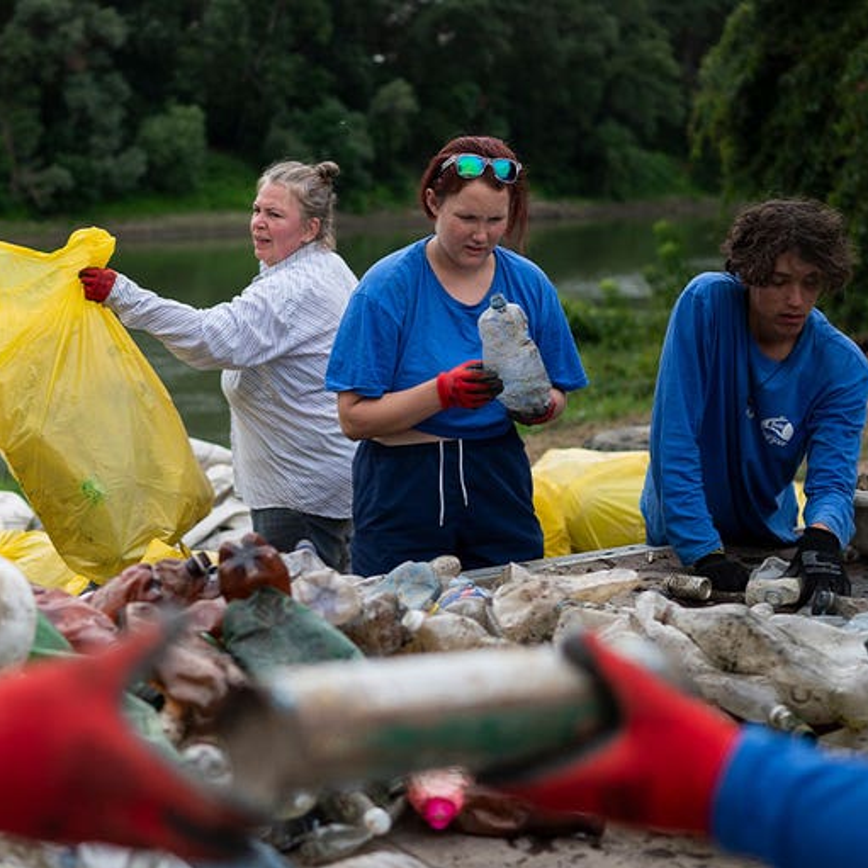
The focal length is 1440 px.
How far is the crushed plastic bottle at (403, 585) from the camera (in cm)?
289.6
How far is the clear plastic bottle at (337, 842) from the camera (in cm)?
208.4
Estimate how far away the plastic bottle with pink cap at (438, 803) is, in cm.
218.2
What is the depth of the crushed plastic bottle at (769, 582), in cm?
304.3
